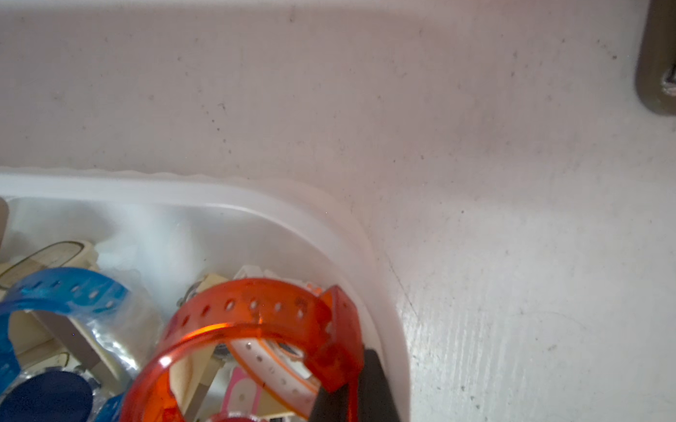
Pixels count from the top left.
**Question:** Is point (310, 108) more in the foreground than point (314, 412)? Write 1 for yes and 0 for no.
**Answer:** 0

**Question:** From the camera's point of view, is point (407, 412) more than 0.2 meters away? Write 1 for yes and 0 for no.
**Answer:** 0

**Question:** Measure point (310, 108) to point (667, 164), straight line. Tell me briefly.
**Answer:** ~0.143 meters

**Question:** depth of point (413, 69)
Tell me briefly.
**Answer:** About 0.123 meters.

